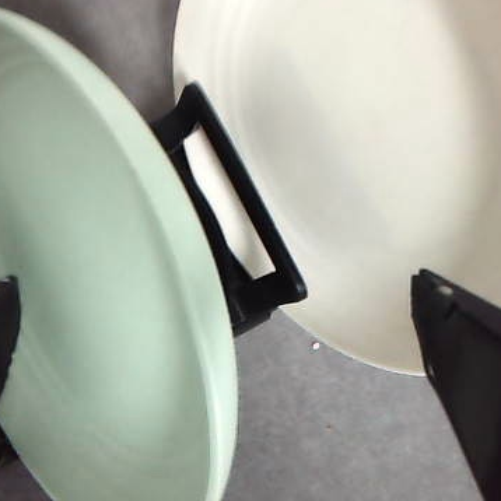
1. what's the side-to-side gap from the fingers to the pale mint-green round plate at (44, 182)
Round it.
left: 0.07 metres
